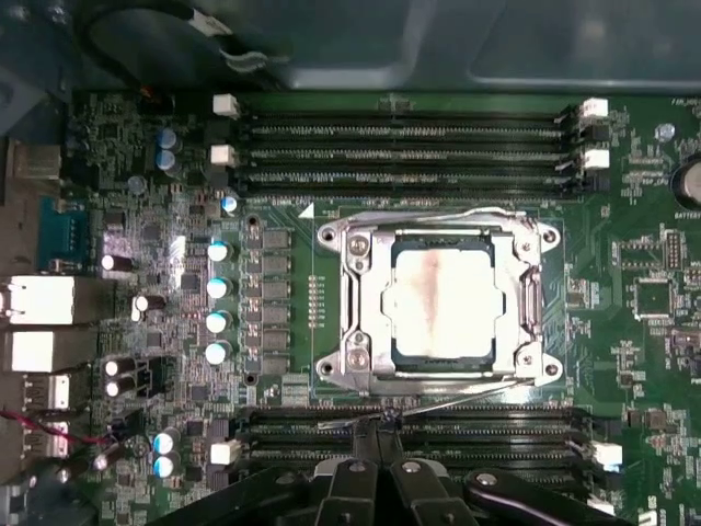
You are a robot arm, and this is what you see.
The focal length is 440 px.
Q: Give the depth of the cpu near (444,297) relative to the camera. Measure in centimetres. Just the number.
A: 17.6
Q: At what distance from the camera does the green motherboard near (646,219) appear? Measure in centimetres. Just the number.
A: 18.7
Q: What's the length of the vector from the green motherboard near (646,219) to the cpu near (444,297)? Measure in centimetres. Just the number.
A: 9.8
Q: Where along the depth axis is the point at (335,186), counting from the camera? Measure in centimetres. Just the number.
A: 18.4
